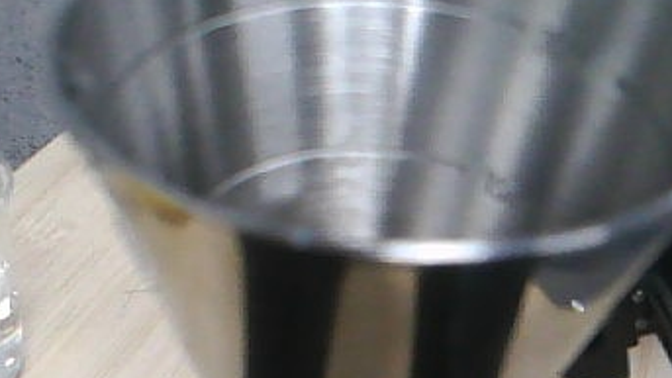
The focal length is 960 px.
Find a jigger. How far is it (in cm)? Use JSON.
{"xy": [394, 134], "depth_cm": 11.2}
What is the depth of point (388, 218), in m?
0.12
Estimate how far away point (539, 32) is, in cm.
10.1
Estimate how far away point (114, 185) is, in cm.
7.1
